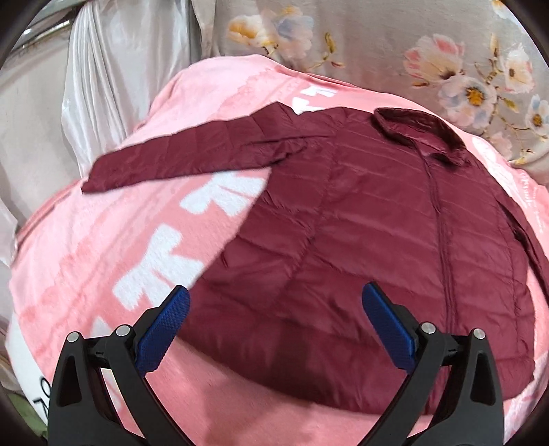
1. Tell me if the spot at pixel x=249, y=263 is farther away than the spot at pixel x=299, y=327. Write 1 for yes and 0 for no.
1
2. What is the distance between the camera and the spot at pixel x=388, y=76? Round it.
44 centimetres.
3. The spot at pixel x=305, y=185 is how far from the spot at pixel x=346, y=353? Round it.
21 centimetres.
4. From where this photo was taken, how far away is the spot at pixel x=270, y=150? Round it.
33 centimetres.
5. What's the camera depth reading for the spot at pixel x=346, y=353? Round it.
14 centimetres.
